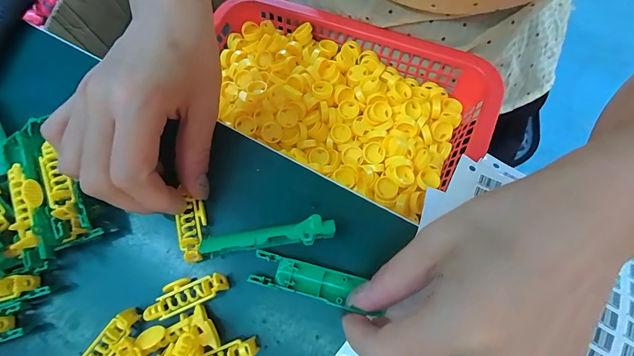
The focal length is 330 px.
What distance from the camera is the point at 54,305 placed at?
20.0 cm

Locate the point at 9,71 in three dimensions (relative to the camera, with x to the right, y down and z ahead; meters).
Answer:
(-0.228, -0.079, 0.245)

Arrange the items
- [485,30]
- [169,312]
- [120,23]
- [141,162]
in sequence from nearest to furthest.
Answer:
[141,162] → [169,312] → [485,30] → [120,23]

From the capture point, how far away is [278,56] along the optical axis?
33.4 centimetres

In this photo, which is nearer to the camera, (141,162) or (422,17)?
(141,162)

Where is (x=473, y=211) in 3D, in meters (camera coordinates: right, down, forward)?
(0.068, 0.015, 0.145)

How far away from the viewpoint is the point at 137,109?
15.7 centimetres

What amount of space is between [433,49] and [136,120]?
256mm

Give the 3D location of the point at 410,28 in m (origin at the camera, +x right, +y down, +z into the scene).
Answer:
(0.085, -0.136, 0.303)

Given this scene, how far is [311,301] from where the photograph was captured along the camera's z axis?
0.651 ft

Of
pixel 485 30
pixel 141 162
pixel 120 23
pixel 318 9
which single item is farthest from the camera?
pixel 120 23

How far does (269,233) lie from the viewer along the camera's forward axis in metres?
0.193

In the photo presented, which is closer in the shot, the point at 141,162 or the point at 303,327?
the point at 141,162

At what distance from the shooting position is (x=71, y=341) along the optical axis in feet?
0.640

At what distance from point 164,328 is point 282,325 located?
0.065 m

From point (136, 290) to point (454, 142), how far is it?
0.270m

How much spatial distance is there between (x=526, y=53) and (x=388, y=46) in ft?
0.461

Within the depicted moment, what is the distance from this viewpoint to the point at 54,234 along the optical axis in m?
0.186

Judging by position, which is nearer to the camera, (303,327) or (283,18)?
(303,327)

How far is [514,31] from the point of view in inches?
11.59

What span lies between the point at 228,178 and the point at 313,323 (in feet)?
0.340

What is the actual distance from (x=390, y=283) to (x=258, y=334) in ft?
0.281

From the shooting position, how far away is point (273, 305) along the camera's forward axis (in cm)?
19.8
